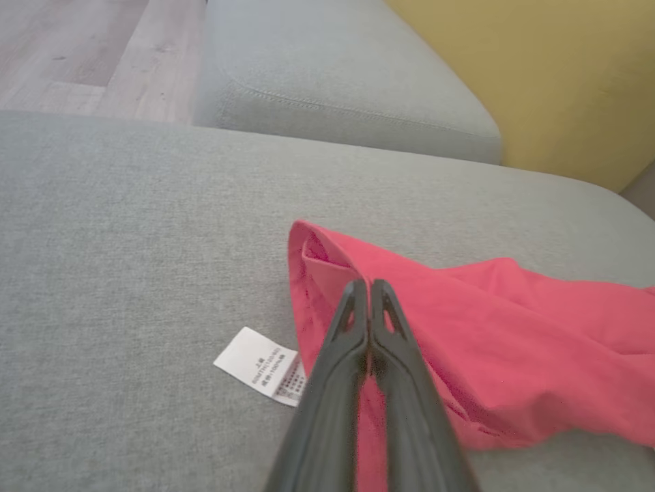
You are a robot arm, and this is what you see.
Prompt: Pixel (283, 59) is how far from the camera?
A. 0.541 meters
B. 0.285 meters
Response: A.

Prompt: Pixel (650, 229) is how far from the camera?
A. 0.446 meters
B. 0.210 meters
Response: A.

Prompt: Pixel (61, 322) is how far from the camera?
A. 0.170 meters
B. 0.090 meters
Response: A.

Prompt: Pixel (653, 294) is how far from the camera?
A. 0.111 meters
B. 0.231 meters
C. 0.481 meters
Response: B.

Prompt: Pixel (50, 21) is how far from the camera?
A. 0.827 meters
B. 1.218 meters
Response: B.

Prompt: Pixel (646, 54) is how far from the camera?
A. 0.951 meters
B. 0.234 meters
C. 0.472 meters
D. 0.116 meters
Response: C.

